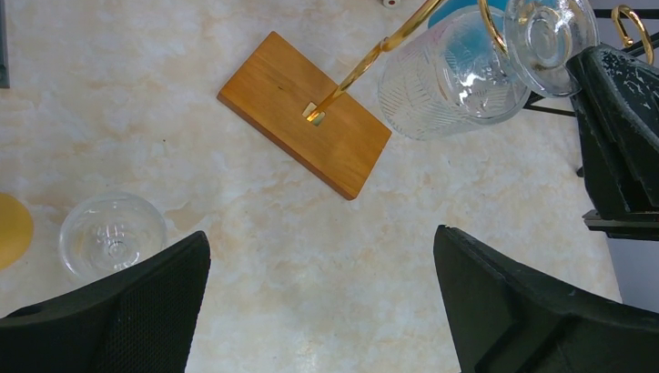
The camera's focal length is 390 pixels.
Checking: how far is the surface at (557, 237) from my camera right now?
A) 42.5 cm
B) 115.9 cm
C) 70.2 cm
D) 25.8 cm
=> C
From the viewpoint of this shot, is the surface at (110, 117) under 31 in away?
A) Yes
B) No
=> A
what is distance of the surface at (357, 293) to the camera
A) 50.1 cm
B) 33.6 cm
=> A
